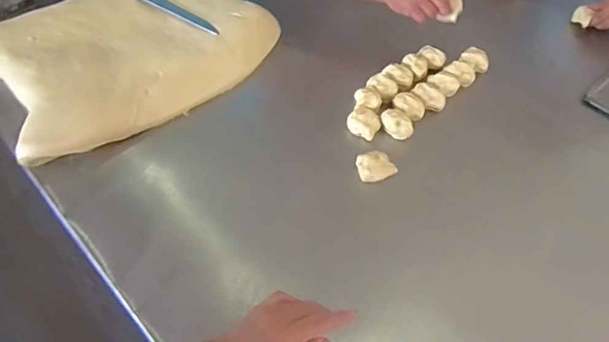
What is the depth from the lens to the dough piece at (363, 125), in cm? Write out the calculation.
Opposite edges: (350, 112), (377, 132)
Physical size parallel to the image plane ~ 5.6 cm
Apparent size = sqrt((377 - 350)**2 + (132 - 112)**2) = 34 px
Focal length ~ 470 px
Depth = focal length * physical size / apparent size = 470 * 5.6 / 34 = 77.4 cm
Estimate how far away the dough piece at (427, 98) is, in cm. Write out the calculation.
Opposite edges: (415, 85), (443, 108)
Physical size parallel to the image plane ~ 6.4 cm
Apparent size = sqrt((443 - 415)**2 + (108 - 85)**2) = 36 px
Depth = focal length * physical size / apparent size = 470 * 6.4 / 36 = 83.6 cm
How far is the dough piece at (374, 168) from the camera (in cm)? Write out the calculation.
Opposite edges: (356, 168), (397, 168)
Physical size parallel to the image plane ~ 6.4 cm
Apparent size = 397 - 356 = 41 px
Depth = focal length * physical size / apparent size = 470 * 6.4 / 41 = 73.4 cm
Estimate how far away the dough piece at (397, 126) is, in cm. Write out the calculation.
Opposite edges: (382, 124), (412, 124)
Physical size parallel to the image plane ~ 5.1 cm
Apparent size = 412 - 382 = 30 px
Depth = focal length * physical size / apparent size = 470 * 5.1 / 30 = 79.9 cm
